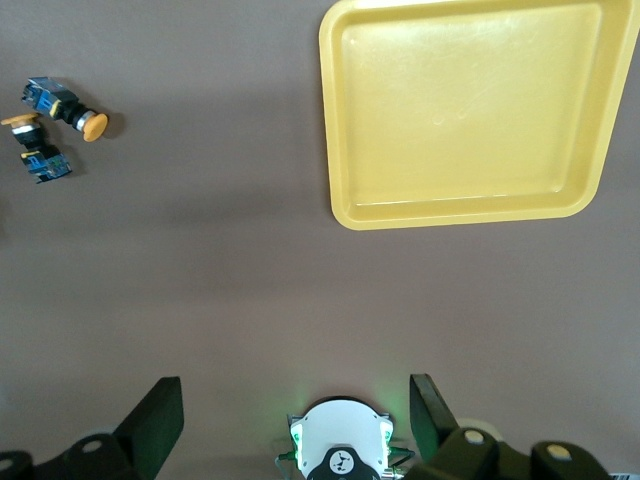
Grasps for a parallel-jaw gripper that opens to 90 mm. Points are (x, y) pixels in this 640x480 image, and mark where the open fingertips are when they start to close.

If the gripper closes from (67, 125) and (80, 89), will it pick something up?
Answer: Yes

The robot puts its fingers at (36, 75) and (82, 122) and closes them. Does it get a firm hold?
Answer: No

